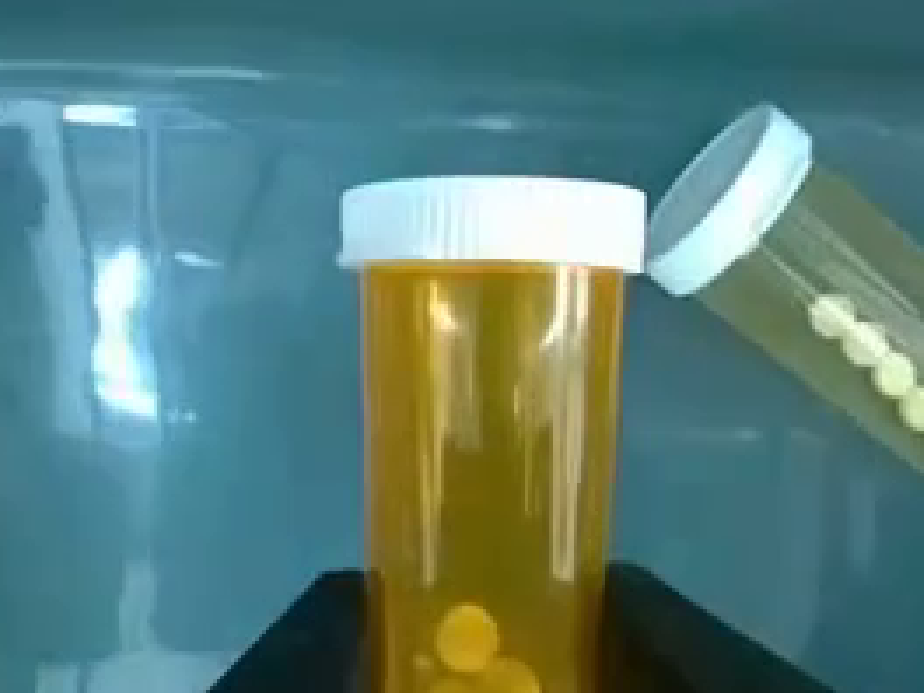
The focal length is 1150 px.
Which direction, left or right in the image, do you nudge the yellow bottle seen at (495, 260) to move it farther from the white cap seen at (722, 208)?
Left

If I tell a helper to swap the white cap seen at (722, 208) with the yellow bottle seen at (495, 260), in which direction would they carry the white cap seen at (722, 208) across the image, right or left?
Left

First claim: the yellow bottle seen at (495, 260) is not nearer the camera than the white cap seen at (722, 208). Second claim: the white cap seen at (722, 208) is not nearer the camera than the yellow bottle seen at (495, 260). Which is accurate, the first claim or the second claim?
The second claim

